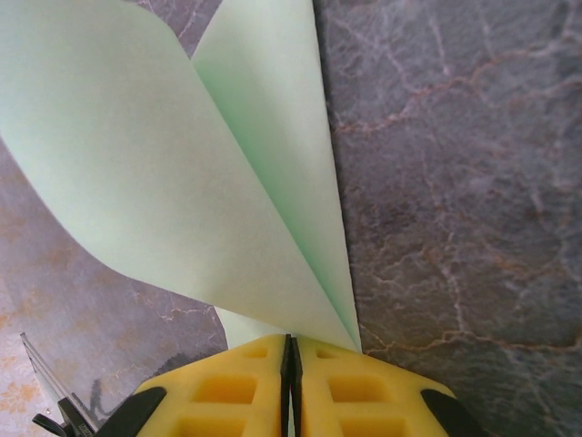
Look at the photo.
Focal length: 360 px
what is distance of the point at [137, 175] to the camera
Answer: Approximately 2.6 in.
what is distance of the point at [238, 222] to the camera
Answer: Approximately 2.8 in.
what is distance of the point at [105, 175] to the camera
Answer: Approximately 2.6 in.
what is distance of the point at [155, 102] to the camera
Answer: Approximately 2.5 in.
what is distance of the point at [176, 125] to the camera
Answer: Approximately 2.6 in.
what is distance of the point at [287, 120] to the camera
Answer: Approximately 2.7 in.
